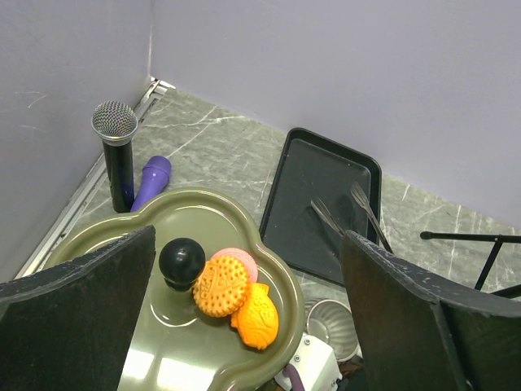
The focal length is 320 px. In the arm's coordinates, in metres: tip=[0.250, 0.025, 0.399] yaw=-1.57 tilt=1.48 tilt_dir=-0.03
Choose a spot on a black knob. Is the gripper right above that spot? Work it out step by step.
Black knob: pixel (181, 258)
Spot straight below the gripper: (205, 303)
Gap right in the image ~ -0.025 m
Gap up in the image ~ 0.010 m
Image right, in the arm's axes = (cos(yaw), sin(yaw)) = (cos(-1.57), sin(-1.57)) = (0.001, -1.000)
Image up, in the arm's axes = (-sin(yaw), cos(yaw)) = (1.000, 0.001)
Move = gap right * image right + gap up * image up = -0.025 * (0.001, -1.000) + 0.010 * (1.000, 0.001) = (0.010, 0.025) m
Target = tip + move = (0.250, 0.025) + (0.010, 0.025) = (0.260, 0.050) m
Distance to move = sqrt(0.010**2 + 0.025**2) = 0.027 m
Lined up (within 0.02 m)? 0.027 >= 0.02, so no
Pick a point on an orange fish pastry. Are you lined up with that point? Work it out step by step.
Orange fish pastry: pixel (256, 321)
Spot straight below the gripper: (205, 303)
Gap right in the image ~ 0.040 m
Gap up in the image ~ -0.010 m
Image right, in the arm's axes = (cos(yaw), sin(yaw)) = (cos(-1.57), sin(-1.57)) = (0.001, -1.000)
Image up, in the arm's axes = (-sin(yaw), cos(yaw)) = (1.000, 0.001)
Move = gap right * image right + gap up * image up = 0.040 * (0.001, -1.000) + (-0.010) * (1.000, 0.001) = (-0.010, -0.040) m
Target = tip + move = (0.250, 0.025) + (-0.010, -0.040) = (0.240, -0.015) m
Distance to move = sqrt((-0.010)**2 + (-0.040)**2) = 0.041 m
Lined up (within 0.02 m)? 0.041 >= 0.02, so no
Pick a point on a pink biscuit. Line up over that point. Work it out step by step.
Pink biscuit: pixel (247, 260)
Spot straight below the gripper: (205, 303)
Gap right in the image ~ 0.033 m
Gap up in the image ~ 0.042 m
Image right, in the arm's axes = (cos(yaw), sin(yaw)) = (cos(-1.57), sin(-1.57)) = (0.001, -1.000)
Image up, in the arm's axes = (-sin(yaw), cos(yaw)) = (1.000, 0.001)
Move = gap right * image right + gap up * image up = 0.033 * (0.001, -1.000) + 0.042 * (1.000, 0.001) = (0.042, -0.033) m
Target = tip + move = (0.250, 0.025) + (0.042, -0.033) = (0.292, -0.008) m
Distance to move = sqrt(0.042**2 + (-0.033)**2) = 0.053 m
Lined up before moving (within 0.02 m)? 0.053 >= 0.02, so no
